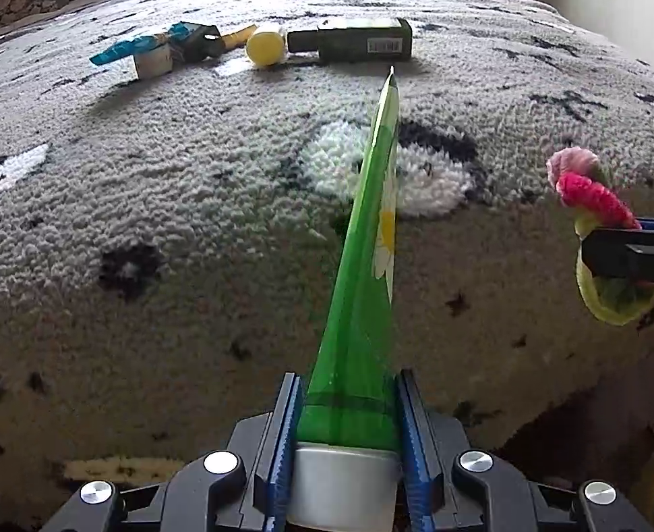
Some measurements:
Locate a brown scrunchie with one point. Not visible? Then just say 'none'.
none
